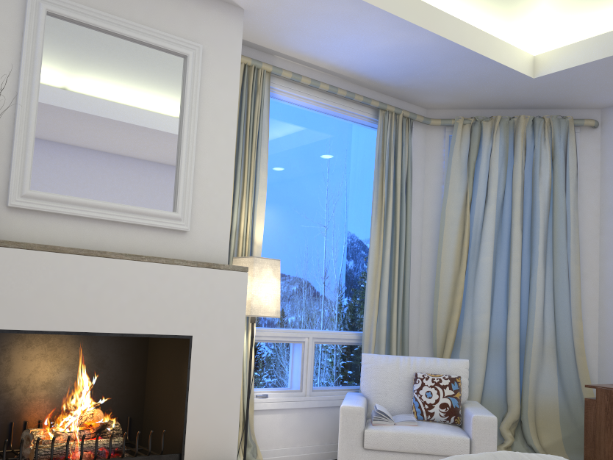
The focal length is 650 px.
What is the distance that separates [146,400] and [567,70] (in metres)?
3.17

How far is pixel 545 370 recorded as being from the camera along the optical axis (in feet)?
14.7

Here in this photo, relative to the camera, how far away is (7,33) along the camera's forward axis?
2.72m

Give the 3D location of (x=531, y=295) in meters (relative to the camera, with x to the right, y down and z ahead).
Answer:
(1.55, 0.45, 4.52)

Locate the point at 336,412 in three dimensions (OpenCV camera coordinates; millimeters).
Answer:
(193, 1184, 4179)

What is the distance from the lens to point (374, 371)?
12.5ft

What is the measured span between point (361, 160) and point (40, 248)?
8.24 ft

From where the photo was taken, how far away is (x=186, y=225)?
10.3ft

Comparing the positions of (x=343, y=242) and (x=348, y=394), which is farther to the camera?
(x=343, y=242)

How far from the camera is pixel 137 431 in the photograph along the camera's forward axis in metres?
3.30

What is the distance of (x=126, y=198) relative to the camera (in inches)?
117

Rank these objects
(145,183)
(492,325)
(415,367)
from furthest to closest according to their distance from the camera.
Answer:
(492,325), (415,367), (145,183)

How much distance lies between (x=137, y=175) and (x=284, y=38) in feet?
4.41

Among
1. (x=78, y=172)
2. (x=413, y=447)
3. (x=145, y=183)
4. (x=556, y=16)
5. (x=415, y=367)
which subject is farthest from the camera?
(x=556, y=16)

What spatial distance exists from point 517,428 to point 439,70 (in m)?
2.44

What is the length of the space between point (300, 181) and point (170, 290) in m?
1.51

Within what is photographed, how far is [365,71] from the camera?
4265 millimetres

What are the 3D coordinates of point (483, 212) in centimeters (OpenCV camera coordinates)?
(126, -12, 469)

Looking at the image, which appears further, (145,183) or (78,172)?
(145,183)

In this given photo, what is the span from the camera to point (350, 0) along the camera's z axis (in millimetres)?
3346

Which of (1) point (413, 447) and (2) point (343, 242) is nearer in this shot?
(1) point (413, 447)

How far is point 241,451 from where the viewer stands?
3.59 meters

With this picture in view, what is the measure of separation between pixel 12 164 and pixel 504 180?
3309 mm
